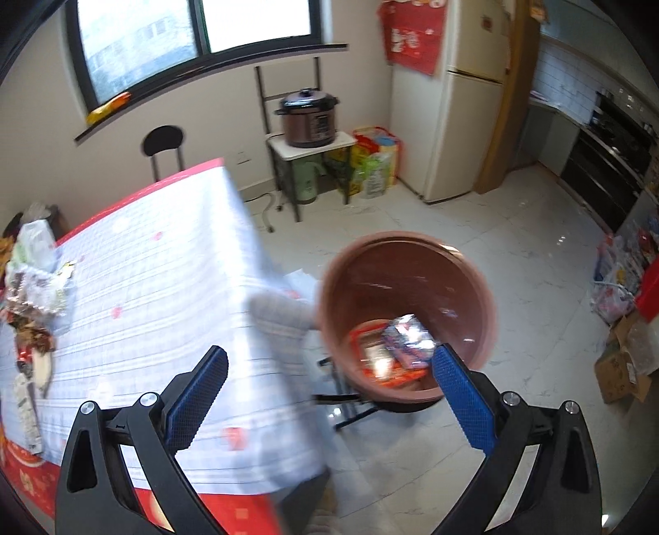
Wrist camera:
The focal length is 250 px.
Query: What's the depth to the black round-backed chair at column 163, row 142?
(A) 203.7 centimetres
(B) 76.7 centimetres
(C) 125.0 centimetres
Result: (B) 76.7 centimetres
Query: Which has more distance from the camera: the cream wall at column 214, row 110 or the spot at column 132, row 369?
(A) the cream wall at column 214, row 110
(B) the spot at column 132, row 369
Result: (A) the cream wall at column 214, row 110
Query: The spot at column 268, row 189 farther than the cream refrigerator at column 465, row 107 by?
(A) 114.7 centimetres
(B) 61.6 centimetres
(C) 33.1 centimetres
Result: (B) 61.6 centimetres
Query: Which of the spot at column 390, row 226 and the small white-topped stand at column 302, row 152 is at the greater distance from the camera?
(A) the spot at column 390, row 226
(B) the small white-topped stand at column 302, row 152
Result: (A) the spot at column 390, row 226
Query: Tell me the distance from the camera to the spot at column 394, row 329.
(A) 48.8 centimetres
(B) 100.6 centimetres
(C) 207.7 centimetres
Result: (A) 48.8 centimetres
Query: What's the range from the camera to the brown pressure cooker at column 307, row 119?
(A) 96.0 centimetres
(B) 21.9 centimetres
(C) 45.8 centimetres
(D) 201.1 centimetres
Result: (A) 96.0 centimetres
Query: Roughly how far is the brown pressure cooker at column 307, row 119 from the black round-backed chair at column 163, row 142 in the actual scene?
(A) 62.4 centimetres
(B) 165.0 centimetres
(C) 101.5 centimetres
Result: (A) 62.4 centimetres
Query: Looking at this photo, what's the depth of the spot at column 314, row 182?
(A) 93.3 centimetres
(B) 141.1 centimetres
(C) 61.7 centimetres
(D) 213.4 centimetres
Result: (B) 141.1 centimetres
